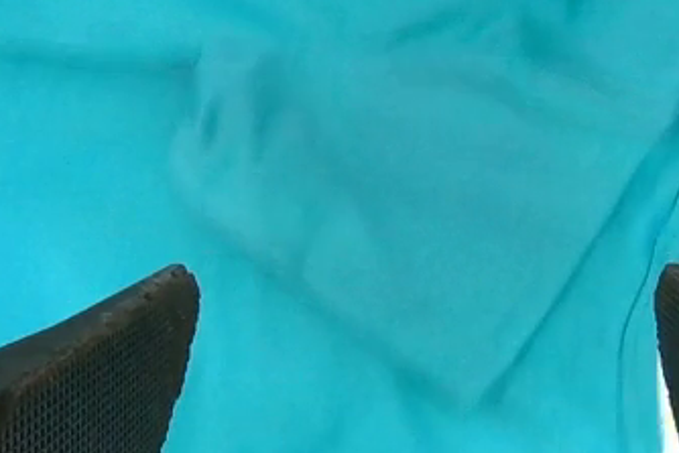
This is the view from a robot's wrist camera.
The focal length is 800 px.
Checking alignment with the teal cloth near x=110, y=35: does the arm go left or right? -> The answer is left.
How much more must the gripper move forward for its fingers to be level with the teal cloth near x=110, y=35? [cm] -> 14.8 cm.
